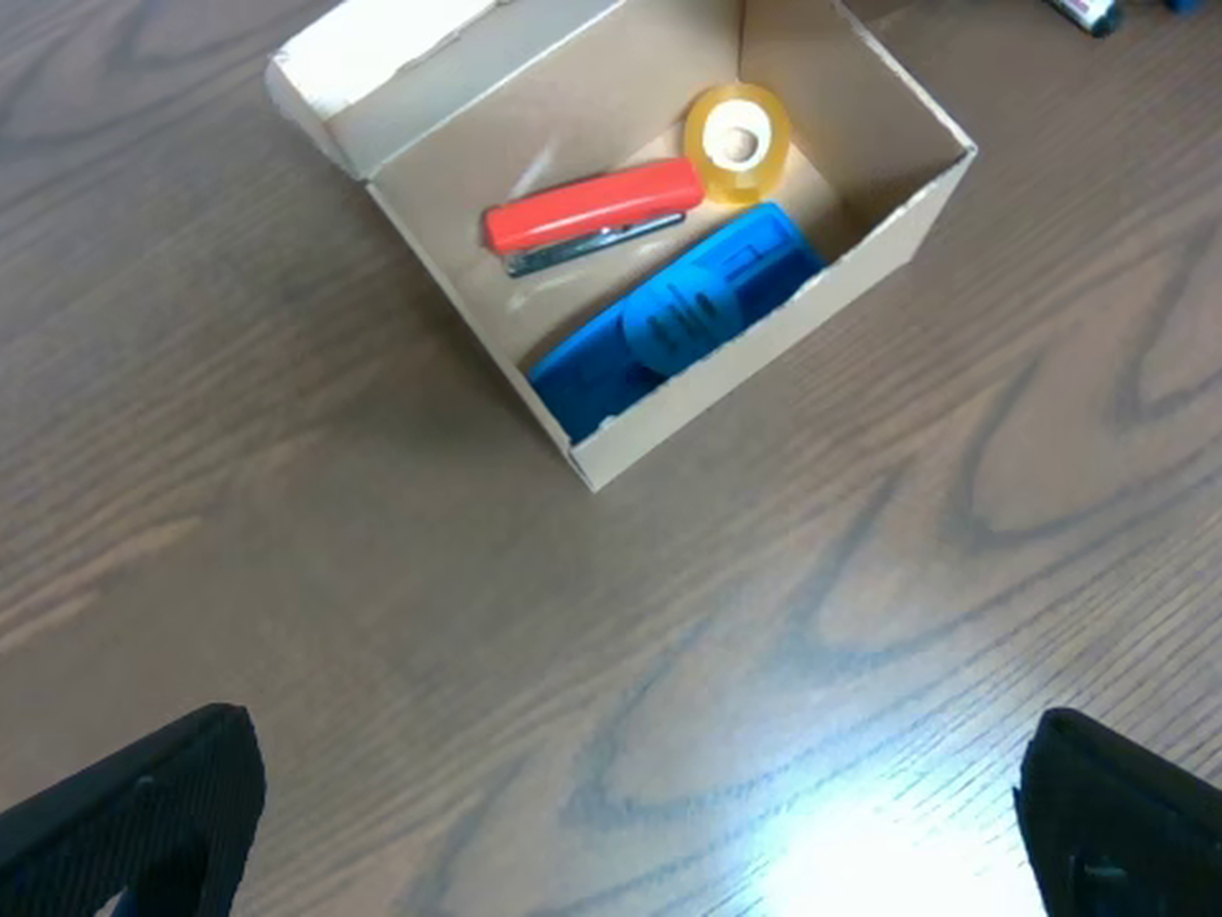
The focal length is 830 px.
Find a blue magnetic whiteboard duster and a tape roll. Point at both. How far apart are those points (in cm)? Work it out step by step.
Blue magnetic whiteboard duster: pixel (742, 271), depth ≈ 37.6 cm
Tape roll: pixel (737, 131), depth ≈ 40.1 cm
Difference in the image plane ≈ 7.4 cm
Depth difference = 40.1 - 37.6 = 2.5 cm
Straight-line distance = √(difference in the image plane² + depth difference²) = √(7.4² + 2.5²) = 7.8 cm
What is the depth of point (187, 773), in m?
0.082
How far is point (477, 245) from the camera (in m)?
0.401
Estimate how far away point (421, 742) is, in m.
0.368
